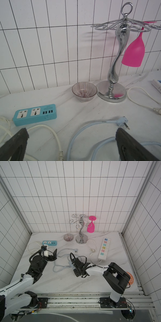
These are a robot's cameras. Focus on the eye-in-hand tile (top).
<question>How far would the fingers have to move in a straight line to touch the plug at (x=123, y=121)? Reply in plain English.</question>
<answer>Straight-line range from the fingertips to the plug at (x=123, y=121): 12.3 in.</answer>
